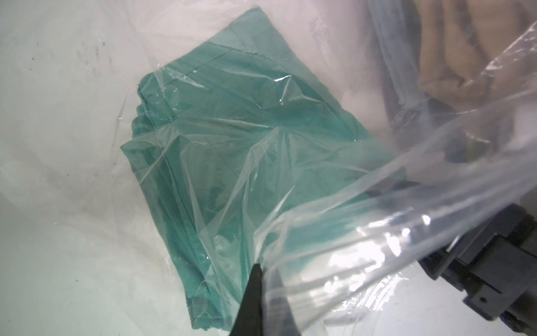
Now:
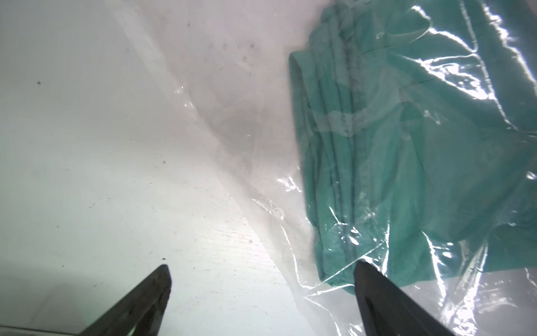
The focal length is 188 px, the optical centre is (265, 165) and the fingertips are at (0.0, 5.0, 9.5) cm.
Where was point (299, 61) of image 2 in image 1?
[129, 147]
